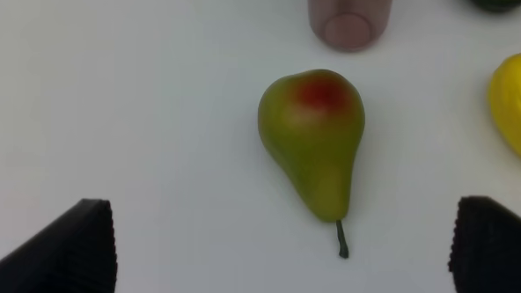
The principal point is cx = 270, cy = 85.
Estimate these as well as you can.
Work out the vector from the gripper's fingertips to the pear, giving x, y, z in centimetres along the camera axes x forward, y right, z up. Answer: (21.1, 2.2, 1.0)
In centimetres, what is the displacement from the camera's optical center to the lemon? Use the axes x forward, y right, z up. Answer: (35.1, 16.1, 0.2)
